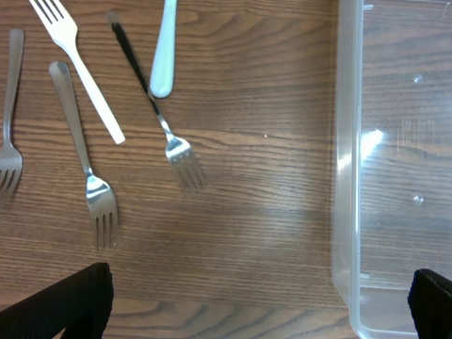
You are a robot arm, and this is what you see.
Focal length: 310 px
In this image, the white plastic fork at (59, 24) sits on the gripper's left.
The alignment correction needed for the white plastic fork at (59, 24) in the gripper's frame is 0.202 m left and 0.071 m up.
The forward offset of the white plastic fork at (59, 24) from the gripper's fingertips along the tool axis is 0.263 m.
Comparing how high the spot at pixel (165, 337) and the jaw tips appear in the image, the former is lower.
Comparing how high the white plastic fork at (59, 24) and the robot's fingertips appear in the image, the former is higher.
